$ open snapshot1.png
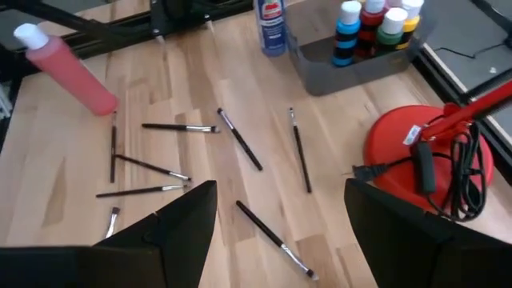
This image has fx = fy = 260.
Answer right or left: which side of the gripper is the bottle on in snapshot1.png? left
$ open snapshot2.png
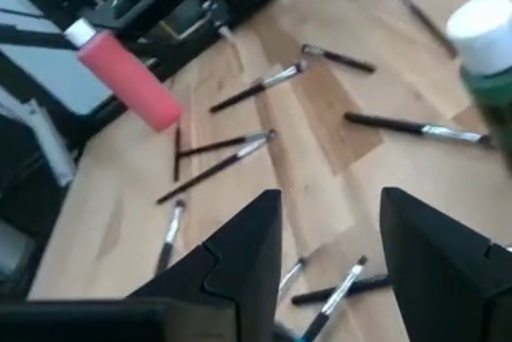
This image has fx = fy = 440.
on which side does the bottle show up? right
